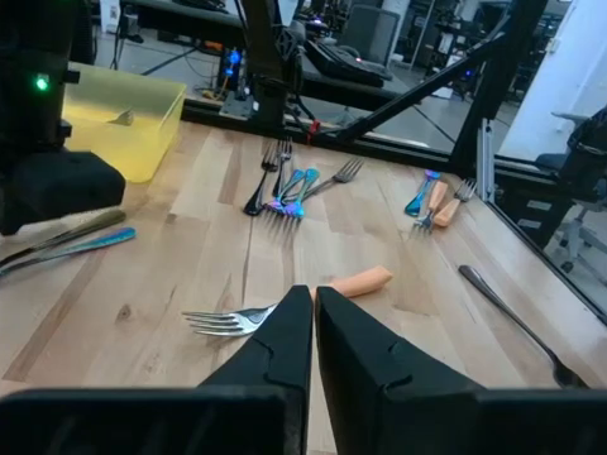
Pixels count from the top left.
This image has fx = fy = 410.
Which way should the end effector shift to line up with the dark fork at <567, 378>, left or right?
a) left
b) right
b
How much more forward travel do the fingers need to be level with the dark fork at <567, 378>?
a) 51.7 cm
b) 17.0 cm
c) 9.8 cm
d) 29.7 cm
b
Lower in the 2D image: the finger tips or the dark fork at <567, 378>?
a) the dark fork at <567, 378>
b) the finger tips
a
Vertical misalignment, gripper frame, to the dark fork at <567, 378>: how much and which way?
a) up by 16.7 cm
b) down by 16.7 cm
b
